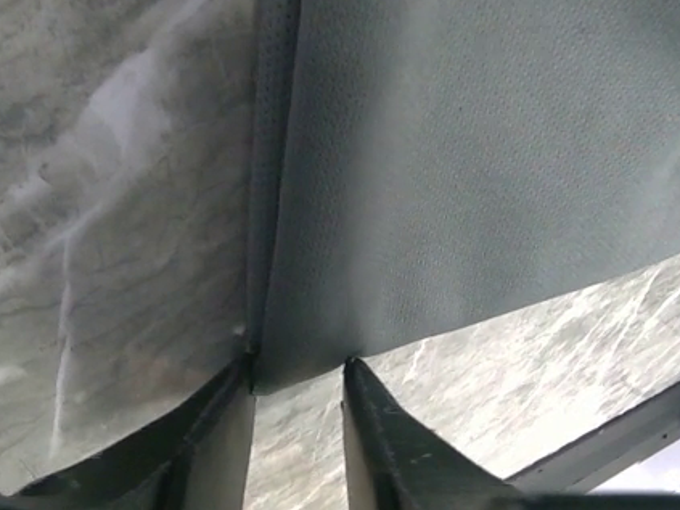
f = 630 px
<question>Let me check the distance from the spot at (595,480) to the spot at (106,441).
Options: 29.6 inches | 9.0 inches | 16.3 inches</question>
<answer>16.3 inches</answer>
<question>Let me check the distance from the spot at (642,234) to the spot at (605,13).
Options: 1.8 inches | 3.2 inches</question>
<answer>3.2 inches</answer>
<question>Let me check the distance from the spot at (135,269) to the spot at (172,193).</question>
<answer>0.7 inches</answer>
<question>the spot at (135,269) further from lens than the spot at (106,441)
Options: No | Yes</question>
<answer>No</answer>
<question>For this image, determine the depth of the spot at (642,234).
Options: 7.2 inches | 4.7 inches</question>
<answer>7.2 inches</answer>
<question>how about the spot at (642,292), is it farther than 20 inches from the camera
Options: No | Yes</question>
<answer>No</answer>
<question>how much further is the spot at (595,480) than the spot at (172,193) from the cam
Options: 7.5 inches | 24.9 inches | 45.5 inches | 13.7 inches</question>
<answer>13.7 inches</answer>
<question>From this vantage point, how far off is the spot at (605,13)?
Options: 9.1 inches | 33.5 inches | 17.5 inches | 4.8 inches</question>
<answer>4.8 inches</answer>
